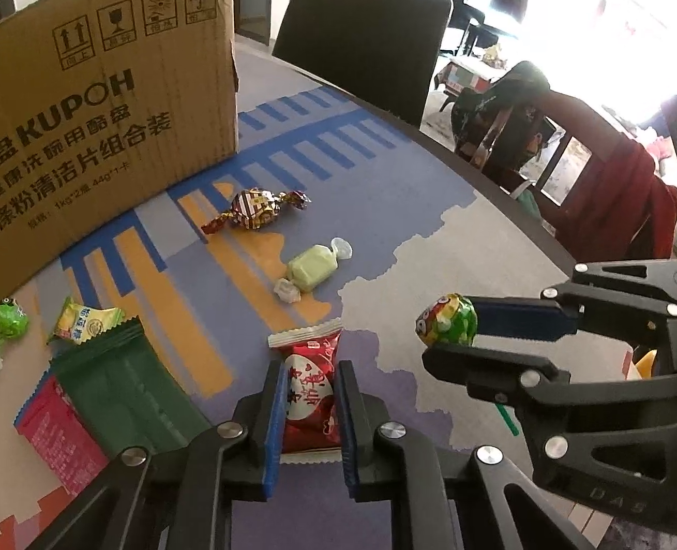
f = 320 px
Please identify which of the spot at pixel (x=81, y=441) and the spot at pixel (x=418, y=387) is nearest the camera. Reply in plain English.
The spot at pixel (x=81, y=441), it seems.

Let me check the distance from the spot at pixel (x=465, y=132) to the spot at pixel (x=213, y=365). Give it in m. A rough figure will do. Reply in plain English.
approx 0.52 m

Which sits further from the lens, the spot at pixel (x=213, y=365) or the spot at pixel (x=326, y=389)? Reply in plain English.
Looks like the spot at pixel (x=213, y=365).

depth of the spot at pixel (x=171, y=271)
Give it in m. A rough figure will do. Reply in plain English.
The spot at pixel (x=171, y=271) sits about 0.16 m away.

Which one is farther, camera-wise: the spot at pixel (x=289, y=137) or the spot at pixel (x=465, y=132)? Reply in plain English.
That would be the spot at pixel (x=465, y=132).

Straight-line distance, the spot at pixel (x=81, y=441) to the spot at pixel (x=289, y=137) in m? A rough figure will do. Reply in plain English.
0.24 m

